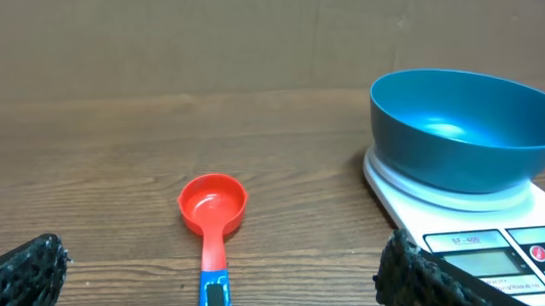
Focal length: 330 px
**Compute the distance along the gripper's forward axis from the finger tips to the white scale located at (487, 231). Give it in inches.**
5.7in

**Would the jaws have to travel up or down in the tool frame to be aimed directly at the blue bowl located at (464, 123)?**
Down

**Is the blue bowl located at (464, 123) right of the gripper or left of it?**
Right

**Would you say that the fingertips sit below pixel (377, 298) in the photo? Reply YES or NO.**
NO

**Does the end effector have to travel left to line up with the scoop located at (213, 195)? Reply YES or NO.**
YES

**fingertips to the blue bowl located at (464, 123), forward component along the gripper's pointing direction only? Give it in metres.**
0.278m

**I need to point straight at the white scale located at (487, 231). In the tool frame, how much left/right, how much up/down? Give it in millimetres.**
Right 221mm; down 125mm

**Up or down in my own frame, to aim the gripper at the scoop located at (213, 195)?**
Down

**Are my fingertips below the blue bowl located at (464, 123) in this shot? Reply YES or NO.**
YES

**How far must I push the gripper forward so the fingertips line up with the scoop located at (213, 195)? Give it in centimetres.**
21.0cm

